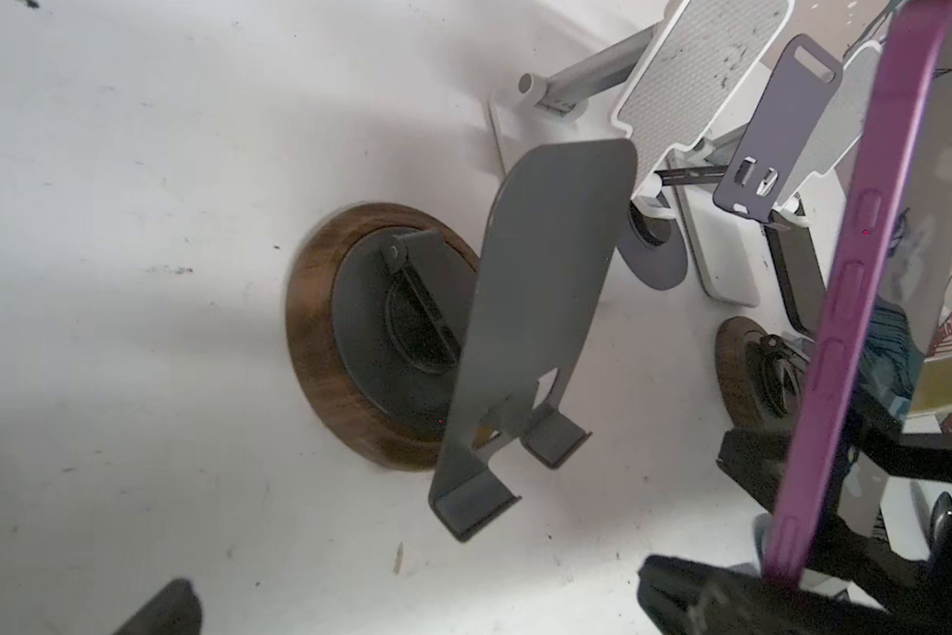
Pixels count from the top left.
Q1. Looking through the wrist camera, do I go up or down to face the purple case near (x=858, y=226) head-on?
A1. up

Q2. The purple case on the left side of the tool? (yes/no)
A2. no

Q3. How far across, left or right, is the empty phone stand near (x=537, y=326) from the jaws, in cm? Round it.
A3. right 3

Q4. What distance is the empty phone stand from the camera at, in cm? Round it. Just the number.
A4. 15

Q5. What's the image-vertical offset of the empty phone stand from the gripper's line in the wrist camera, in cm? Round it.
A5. up 1

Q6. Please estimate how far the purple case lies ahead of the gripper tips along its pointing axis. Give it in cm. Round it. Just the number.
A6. 3

